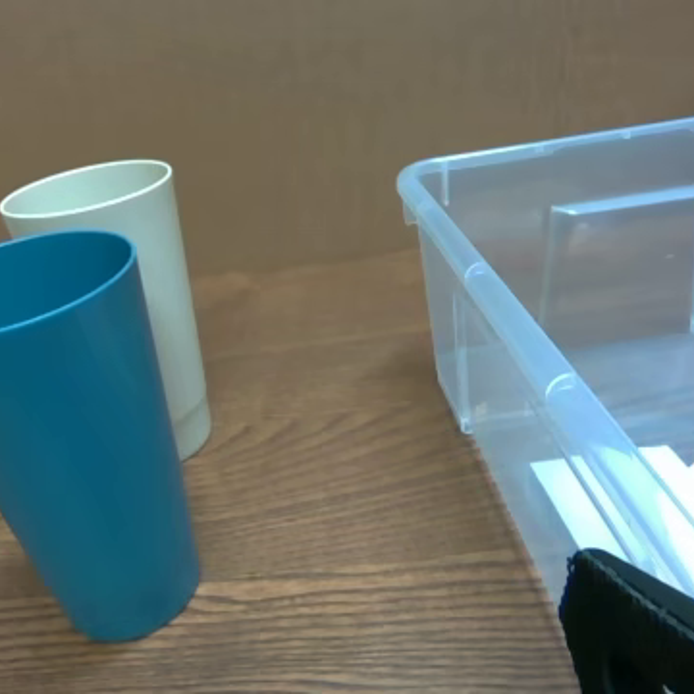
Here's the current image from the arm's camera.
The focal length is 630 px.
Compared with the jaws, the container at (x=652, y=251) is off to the right.
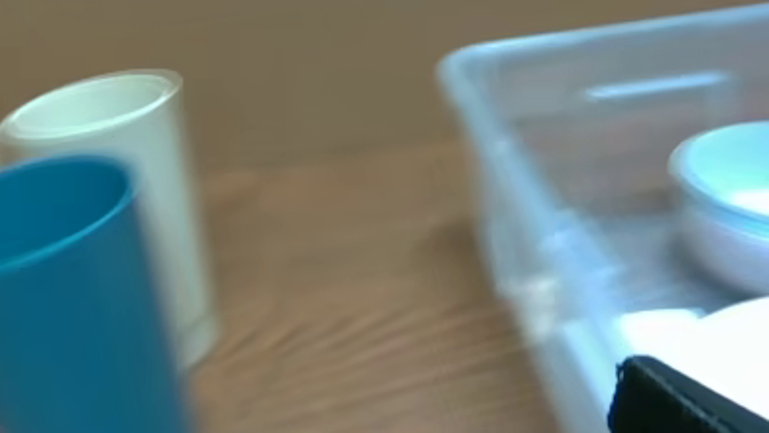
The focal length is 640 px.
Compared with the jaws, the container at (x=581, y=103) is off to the right.
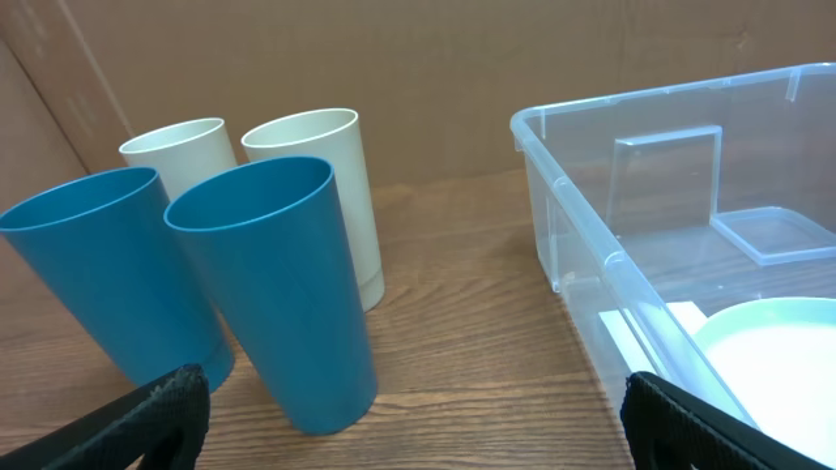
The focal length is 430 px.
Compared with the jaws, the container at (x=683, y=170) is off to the right.
